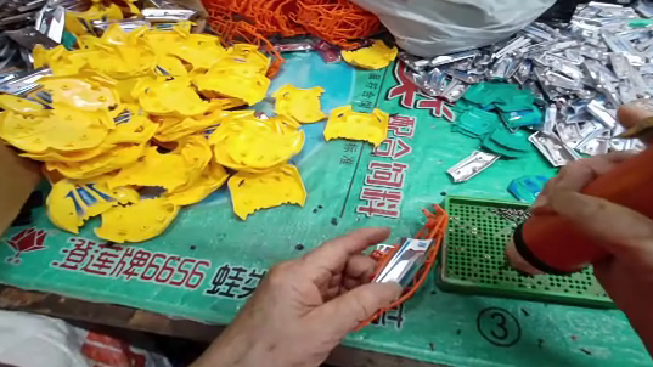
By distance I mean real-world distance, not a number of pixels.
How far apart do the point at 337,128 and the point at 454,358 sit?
0.271 metres

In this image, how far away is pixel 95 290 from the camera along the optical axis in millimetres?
345

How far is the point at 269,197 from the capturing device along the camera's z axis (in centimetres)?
37.5

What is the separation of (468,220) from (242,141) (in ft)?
0.754

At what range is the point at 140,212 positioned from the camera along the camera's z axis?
374 millimetres

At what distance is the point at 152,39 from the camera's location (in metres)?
0.429

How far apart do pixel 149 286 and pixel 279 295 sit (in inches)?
6.17

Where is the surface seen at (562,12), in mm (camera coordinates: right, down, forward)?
(337, -320, 468)

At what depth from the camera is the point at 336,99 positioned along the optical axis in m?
0.441

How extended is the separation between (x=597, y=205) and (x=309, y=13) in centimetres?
40.7

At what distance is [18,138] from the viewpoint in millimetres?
323

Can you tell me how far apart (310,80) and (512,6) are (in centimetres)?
25.4

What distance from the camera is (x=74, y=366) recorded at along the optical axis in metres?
0.309

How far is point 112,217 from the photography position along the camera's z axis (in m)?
0.375

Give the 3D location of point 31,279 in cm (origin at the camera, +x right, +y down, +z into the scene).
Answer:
(-23.1, 9.5, 35.7)

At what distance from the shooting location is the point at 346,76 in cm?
46.0

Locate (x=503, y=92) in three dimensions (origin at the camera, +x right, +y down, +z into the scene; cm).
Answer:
(20.3, -13.8, 40.9)

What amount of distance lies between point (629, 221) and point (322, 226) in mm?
245
